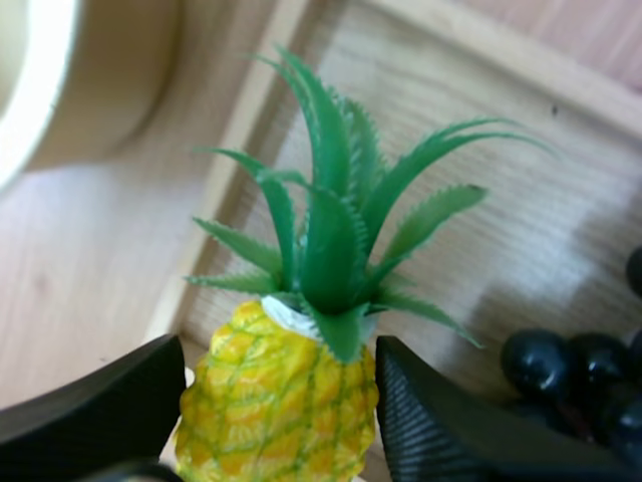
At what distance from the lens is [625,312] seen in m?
0.126

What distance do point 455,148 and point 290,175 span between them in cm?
5.5

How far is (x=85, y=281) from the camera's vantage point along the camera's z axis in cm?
19.4

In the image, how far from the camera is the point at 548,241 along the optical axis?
12.7 cm

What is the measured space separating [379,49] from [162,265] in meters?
0.131

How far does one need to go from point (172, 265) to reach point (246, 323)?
90mm

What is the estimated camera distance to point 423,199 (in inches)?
5.30

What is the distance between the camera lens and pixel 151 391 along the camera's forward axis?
100mm

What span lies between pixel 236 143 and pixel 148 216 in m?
0.070

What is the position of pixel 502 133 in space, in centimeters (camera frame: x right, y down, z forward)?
(5.7, -3.6, 12.3)

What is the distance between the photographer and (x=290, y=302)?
10.0 centimetres

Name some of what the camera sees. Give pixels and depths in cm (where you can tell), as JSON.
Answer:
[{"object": "green leaves", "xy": [331, 232]}, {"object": "grapes", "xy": [572, 372], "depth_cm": 11.2}, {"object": "pineapple", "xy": [281, 402], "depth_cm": 9.2}]

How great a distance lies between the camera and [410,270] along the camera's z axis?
5.59 inches

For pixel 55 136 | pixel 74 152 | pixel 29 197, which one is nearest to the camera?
pixel 55 136

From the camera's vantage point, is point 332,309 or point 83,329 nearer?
point 332,309

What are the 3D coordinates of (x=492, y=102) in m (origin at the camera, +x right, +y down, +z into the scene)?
(0.053, -0.045, 0.122)

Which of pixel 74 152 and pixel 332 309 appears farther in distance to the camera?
pixel 74 152

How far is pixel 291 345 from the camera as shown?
0.098 m
